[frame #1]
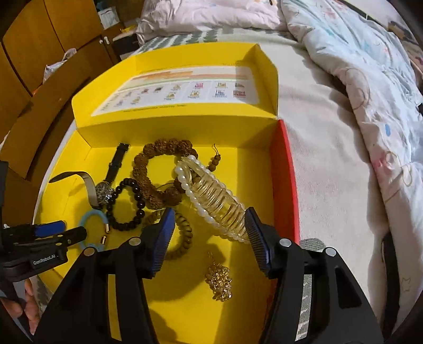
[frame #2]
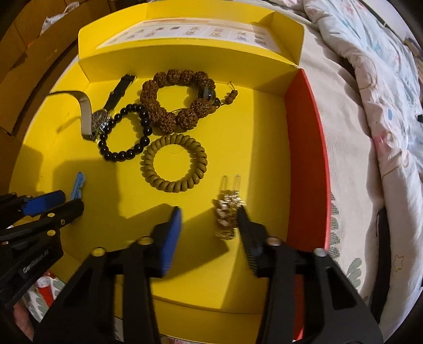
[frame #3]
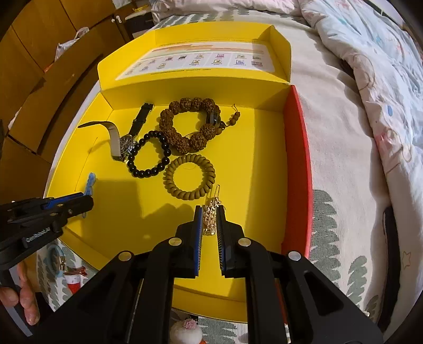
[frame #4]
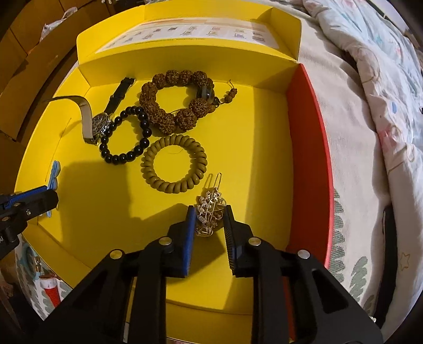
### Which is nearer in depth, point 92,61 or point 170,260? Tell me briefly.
That's point 170,260.

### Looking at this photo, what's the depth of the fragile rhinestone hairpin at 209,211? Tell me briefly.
Roughly 12.7 cm.

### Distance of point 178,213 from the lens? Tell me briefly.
It's 13.1 cm away.

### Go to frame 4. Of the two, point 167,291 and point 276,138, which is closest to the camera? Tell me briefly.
point 167,291

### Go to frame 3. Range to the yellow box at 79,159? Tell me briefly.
Close to 21.8 cm.

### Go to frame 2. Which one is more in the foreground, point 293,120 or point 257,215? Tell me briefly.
The nearer one is point 257,215.

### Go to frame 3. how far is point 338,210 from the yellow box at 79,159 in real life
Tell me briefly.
They're about 39.4 cm apart.

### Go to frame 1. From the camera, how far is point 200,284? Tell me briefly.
That's 13.0 cm.

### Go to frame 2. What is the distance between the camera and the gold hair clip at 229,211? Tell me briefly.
It's about 12.8 cm away.

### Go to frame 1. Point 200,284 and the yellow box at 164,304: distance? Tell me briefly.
Close to 4.6 cm.

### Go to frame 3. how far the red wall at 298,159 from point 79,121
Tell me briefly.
approx 32.5 cm

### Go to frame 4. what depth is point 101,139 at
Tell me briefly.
15.3 cm.

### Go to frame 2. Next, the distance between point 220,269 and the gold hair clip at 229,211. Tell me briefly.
Roughly 5.0 cm in a straight line.

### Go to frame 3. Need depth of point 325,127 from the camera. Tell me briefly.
Around 19.7 cm.

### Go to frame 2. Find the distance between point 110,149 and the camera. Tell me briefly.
About 15.0 cm from the camera.

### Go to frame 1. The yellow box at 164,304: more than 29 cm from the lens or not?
no

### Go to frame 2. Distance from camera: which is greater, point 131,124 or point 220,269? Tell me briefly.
I think point 131,124.

